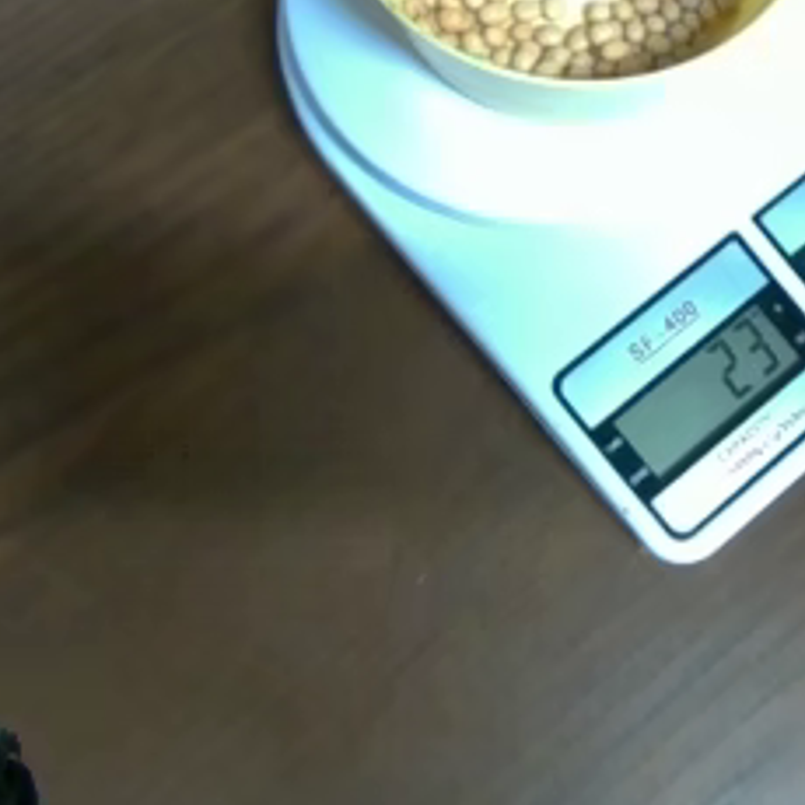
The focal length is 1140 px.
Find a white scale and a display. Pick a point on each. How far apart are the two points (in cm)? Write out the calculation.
White scale: pixel (712, 260), depth: about 31.0 cm
Display: pixel (729, 376), depth: about 30.5 cm
Gap in the image plane: about 3.2 cm
Depth gap = 31.0 - 30.5 = 0.5 cm
Distance = sqrt(gap in the image plane^2 + depth gap^2) = sqrt(3.2^2 + 0.5^2) = 3.2 cm
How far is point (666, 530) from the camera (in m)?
0.296
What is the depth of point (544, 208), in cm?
30.1
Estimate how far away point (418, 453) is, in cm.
31.5
